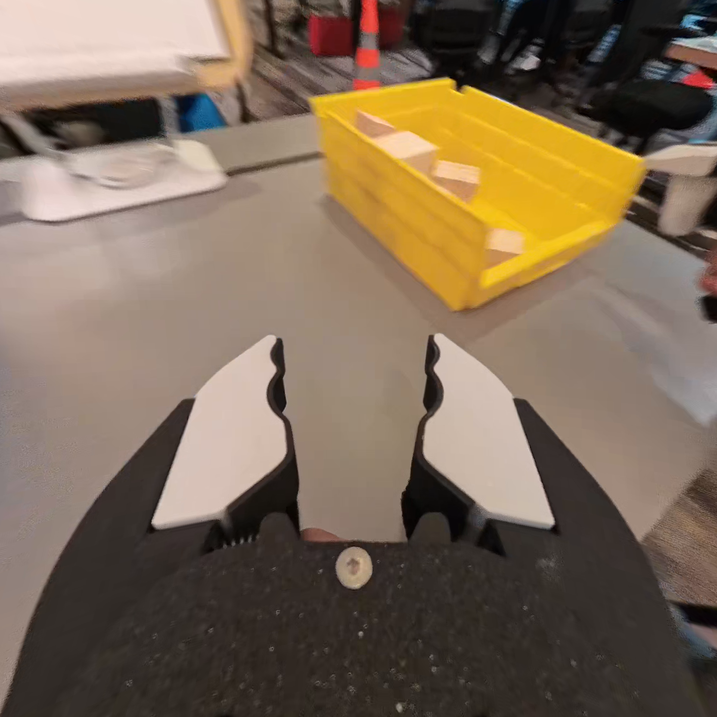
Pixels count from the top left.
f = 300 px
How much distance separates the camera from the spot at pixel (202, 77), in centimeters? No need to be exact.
32 centimeters
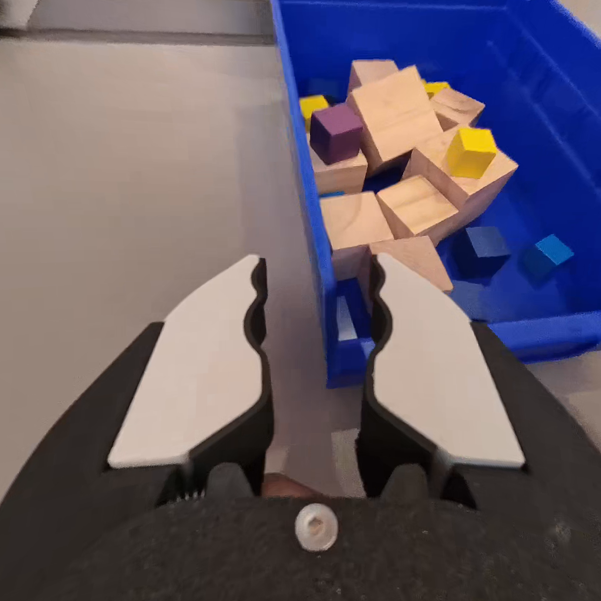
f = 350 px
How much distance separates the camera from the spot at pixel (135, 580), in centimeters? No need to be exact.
5 centimeters
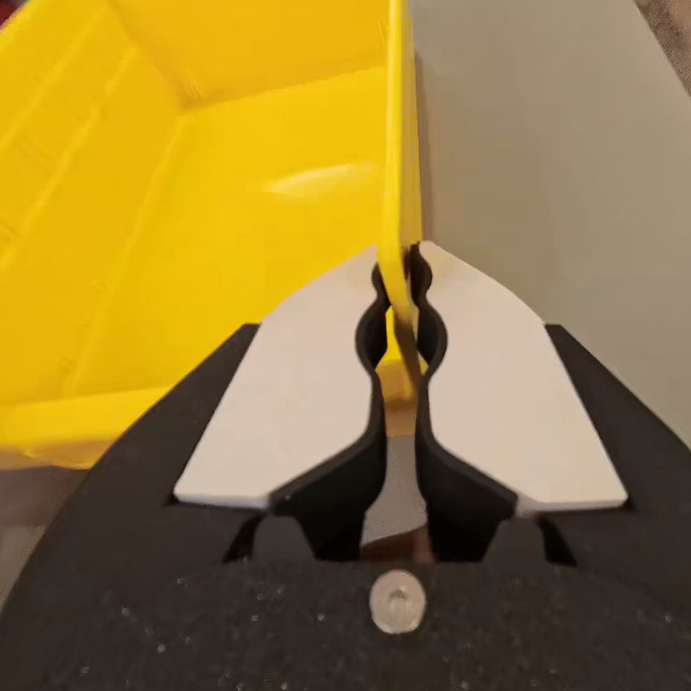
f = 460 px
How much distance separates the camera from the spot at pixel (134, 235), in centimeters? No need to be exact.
29 centimeters
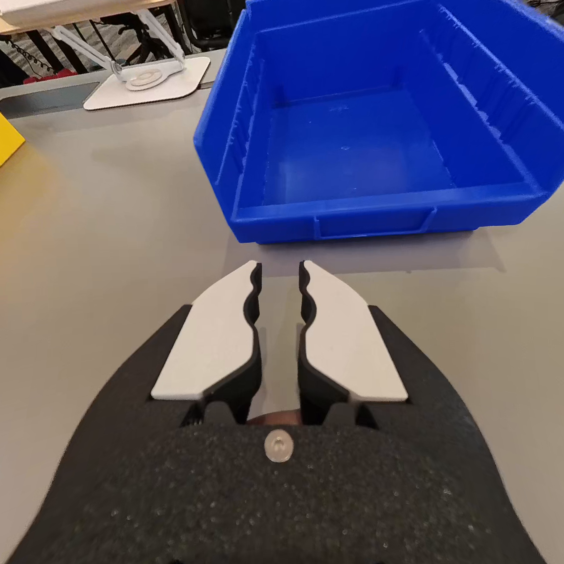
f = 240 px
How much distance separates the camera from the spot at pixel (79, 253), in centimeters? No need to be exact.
25 centimeters
